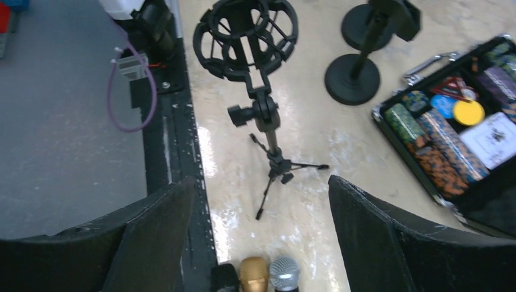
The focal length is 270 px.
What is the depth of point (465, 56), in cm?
48.3
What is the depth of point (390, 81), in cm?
52.6
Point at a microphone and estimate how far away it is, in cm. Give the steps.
Pixel: (283, 270)
Edge pixels: (269, 274), (299, 274)
Size in pixels = 299 − 269 = 30 px
Actual size ≈ 4.7 cm
Depth = focal length × actual size / size in pixels = 270 × 4.7 / 30 = 42.3 cm
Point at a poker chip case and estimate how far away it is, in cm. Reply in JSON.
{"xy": [456, 149], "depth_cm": 43.8}
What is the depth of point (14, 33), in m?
0.627
